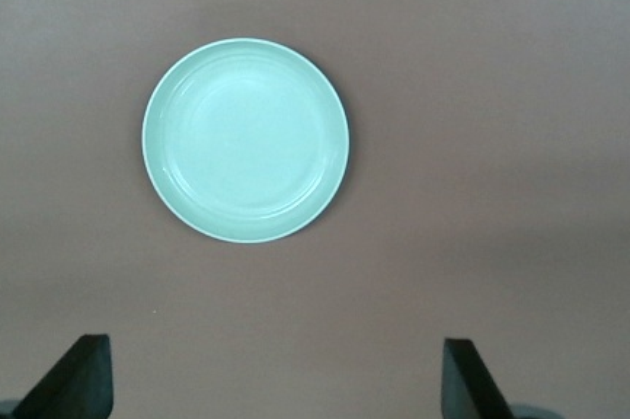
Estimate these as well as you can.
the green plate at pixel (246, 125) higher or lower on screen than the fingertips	higher
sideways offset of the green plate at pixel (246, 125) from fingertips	5.7 cm left
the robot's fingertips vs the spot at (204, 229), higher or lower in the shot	lower
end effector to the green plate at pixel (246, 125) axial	40.0 cm
